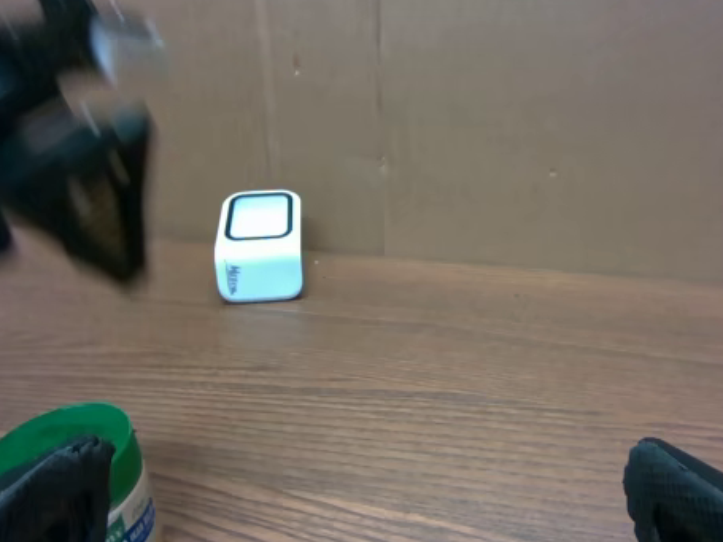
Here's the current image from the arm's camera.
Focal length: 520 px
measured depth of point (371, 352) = 46.4 centimetres
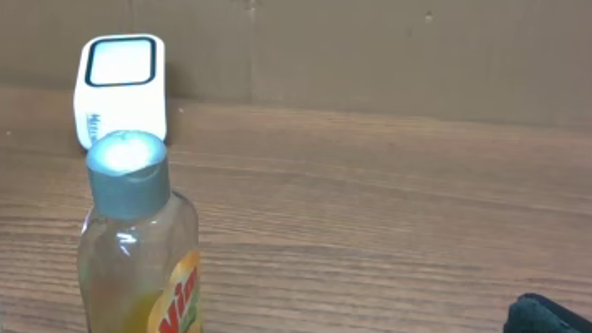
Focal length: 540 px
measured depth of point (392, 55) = 59.8 centimetres
